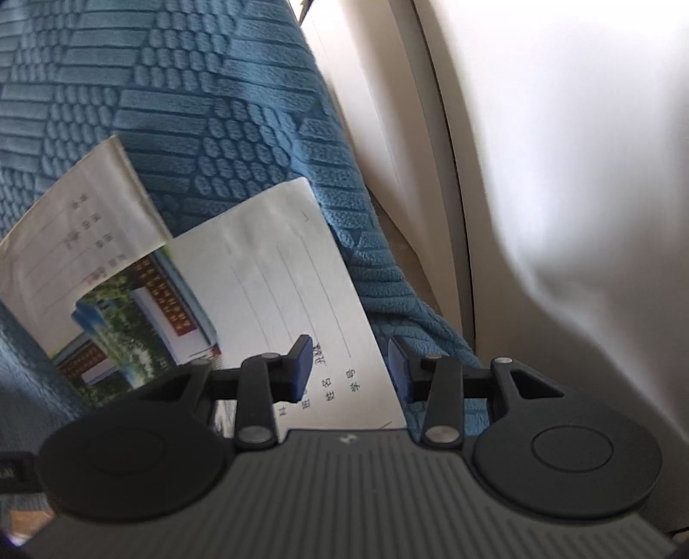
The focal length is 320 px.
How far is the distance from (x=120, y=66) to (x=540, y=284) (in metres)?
0.33

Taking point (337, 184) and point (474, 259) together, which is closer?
point (337, 184)

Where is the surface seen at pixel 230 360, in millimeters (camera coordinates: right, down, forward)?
(-81, 66, 201)

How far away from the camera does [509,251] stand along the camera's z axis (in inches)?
9.78

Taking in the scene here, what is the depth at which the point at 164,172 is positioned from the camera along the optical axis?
0.527 feet

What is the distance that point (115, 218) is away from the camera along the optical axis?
0.518 feet

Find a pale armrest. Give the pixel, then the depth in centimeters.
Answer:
[538,194], 17.8 centimeters

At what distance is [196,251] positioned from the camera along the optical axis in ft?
0.60

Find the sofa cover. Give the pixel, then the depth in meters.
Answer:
(180,85), 0.140 meters

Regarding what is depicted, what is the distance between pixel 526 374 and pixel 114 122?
0.747ft

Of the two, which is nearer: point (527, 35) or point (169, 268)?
point (527, 35)

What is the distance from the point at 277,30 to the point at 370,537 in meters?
0.20

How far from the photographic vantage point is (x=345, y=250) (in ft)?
0.67

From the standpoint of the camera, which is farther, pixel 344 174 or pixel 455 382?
pixel 344 174

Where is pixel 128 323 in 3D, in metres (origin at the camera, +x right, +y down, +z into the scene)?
(-0.158, 0.043, 0.186)

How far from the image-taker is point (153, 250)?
175 mm

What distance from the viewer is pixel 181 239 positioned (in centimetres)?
17.8

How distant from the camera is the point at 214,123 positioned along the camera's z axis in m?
0.16

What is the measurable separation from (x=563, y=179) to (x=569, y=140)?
0.03 meters
